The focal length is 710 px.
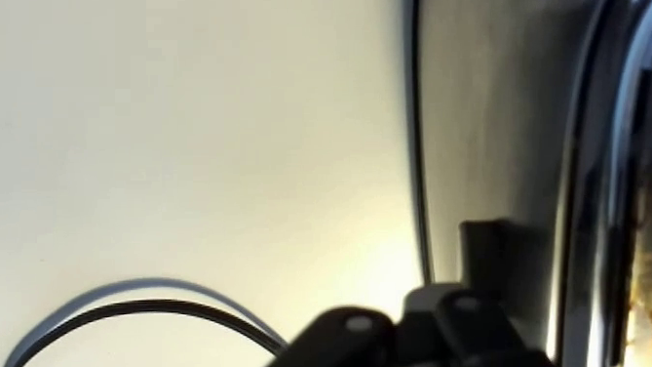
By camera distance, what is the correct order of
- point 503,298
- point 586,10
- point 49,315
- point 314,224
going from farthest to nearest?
point 49,315 → point 314,224 → point 503,298 → point 586,10

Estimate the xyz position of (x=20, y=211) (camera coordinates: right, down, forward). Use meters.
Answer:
(-0.133, 0.013, 0.345)

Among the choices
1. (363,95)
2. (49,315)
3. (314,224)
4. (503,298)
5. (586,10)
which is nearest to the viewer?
(586,10)

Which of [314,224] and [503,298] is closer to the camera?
[503,298]

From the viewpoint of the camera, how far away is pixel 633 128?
124 mm

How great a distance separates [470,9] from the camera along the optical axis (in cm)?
19.5

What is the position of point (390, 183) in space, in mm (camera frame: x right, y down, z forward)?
(30, 0, 326)

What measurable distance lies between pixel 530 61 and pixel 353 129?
177 millimetres

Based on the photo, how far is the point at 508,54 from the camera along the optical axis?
0.157 metres

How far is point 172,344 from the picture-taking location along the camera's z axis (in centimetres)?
36.4

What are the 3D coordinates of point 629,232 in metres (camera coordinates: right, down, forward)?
(0.058, 0.009, 0.130)

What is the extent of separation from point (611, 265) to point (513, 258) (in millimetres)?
27

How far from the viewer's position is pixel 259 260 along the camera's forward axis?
0.345 meters

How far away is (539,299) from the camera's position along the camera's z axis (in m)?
0.143

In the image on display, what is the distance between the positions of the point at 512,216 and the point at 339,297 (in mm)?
200

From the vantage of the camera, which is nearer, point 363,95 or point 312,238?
point 363,95

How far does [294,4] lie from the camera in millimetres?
302

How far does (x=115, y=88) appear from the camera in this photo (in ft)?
1.053

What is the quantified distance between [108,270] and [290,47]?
0.137 meters

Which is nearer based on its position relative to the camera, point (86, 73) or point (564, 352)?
point (564, 352)

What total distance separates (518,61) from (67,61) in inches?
8.80

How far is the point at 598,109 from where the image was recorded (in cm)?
12.4

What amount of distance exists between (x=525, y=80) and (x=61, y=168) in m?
0.245
